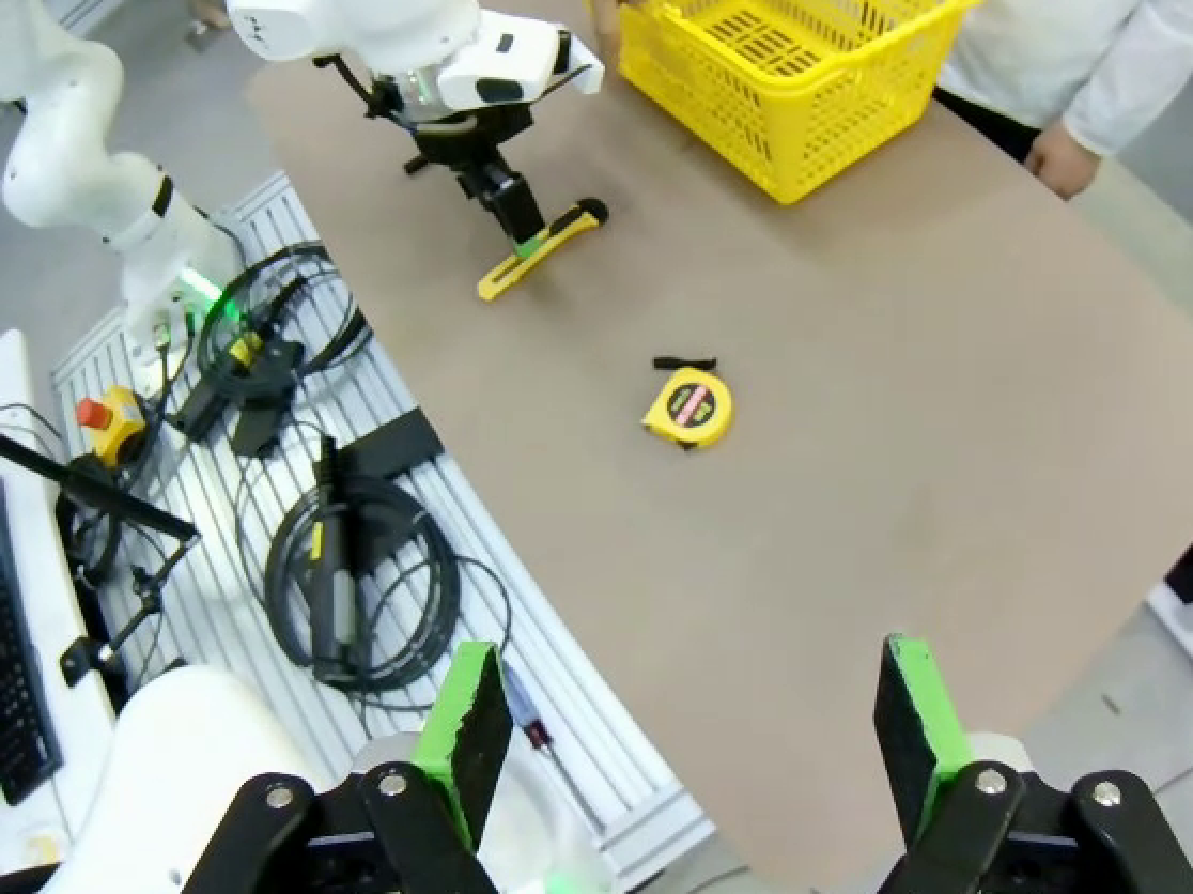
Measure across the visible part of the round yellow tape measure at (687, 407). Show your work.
Actual size: about 7.3 cm
Edges: (685, 448), (690, 362)
Size in pixels = sqrt((690 - 685)^2 + (448 - 362)^2) = 86 px
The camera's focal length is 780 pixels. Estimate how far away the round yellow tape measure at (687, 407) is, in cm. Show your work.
Distance from the camera = focal length * actual size / size in pixels = 780 * 7.3 / 86 = 66.2 cm
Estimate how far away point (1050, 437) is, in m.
0.558
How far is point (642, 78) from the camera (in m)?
0.754
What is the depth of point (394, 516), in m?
0.822
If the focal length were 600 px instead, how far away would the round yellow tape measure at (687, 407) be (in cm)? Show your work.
Distance from the camera = focal length * actual size / size in pixels = 600 * 7.3 / 86 = 50.9 cm
